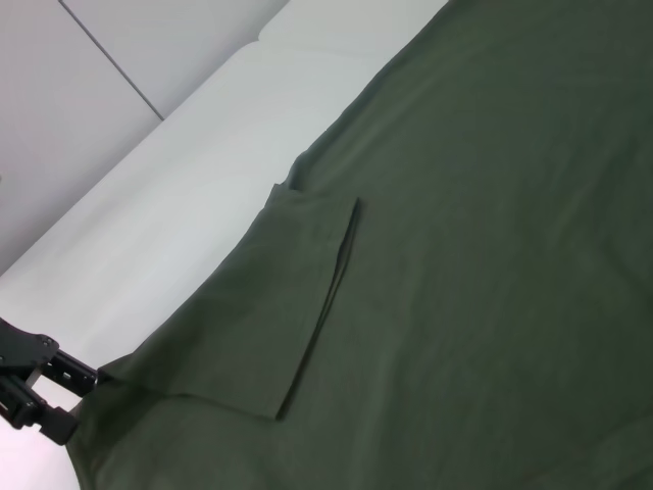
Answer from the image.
camera proximity the surface at (30, 258) vs the surface at (252, 357): the surface at (252, 357)
depth at the surface at (251, 56): 790 millimeters
camera depth of the surface at (44, 294): 658 millimeters
the surface at (358, 369) depth from viewpoint: 378 millimeters
